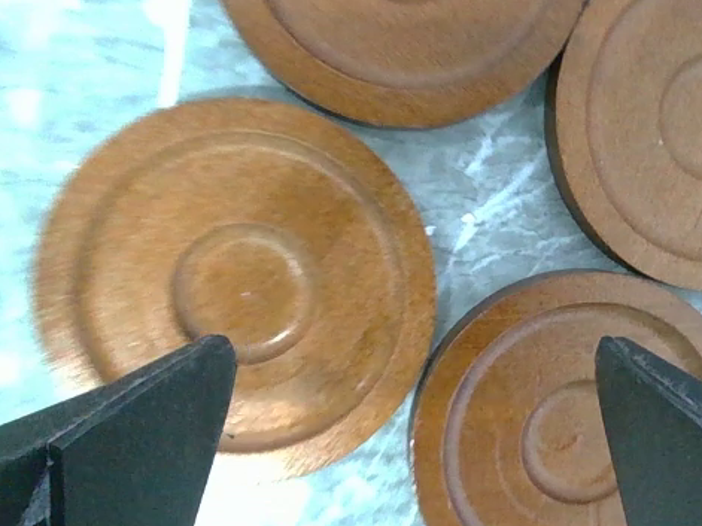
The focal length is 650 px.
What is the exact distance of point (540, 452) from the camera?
0.197 metres

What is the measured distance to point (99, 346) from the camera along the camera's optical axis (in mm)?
187

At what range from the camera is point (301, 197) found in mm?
186

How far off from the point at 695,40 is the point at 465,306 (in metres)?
0.107

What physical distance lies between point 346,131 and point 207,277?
57 mm

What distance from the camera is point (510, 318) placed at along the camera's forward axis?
188 mm

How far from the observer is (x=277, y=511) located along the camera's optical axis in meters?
0.202

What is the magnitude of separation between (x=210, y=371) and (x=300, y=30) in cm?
9.7

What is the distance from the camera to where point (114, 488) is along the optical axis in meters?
0.102

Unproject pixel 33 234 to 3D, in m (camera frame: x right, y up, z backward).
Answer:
(-0.088, 0.008, -0.194)

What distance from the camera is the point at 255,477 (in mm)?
190

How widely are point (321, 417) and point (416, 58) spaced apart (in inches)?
4.19

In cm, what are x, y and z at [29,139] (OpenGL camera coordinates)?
(-8.8, 3.4, -19.2)

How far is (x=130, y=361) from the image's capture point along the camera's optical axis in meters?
0.188

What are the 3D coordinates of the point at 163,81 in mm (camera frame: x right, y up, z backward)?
(-52, 51, -191)

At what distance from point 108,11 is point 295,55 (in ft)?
0.177

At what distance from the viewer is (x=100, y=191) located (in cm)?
18.4

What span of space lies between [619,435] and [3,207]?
0.172 m
